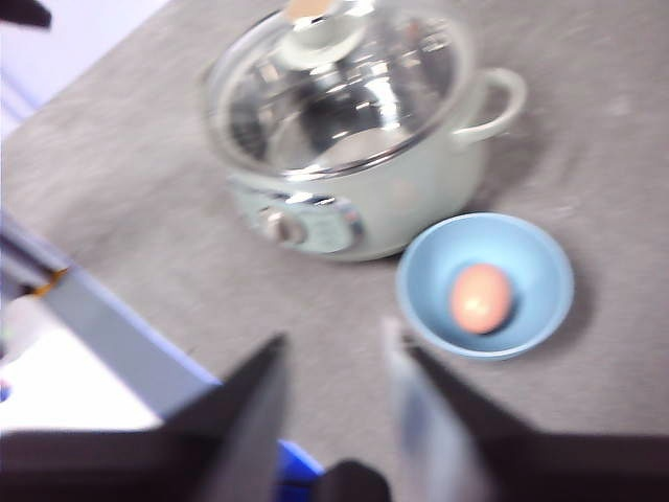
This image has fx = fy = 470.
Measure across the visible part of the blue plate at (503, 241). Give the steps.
Real size: about 12.3 cm
Edges: (397, 286), (573, 286)
Size in the image = 573 - 397 = 176 px
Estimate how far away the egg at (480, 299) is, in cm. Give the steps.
Real size: about 5.6 cm
Edges: (480, 264), (480, 334)
Size in the image = 334 - 264 = 70 px
Distance from the camera = focal length * real size / size in the image = 470 * 5.6 / 70 = 37.6 cm
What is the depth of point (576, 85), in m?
0.51
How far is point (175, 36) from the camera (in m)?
0.78
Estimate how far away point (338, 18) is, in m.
0.36
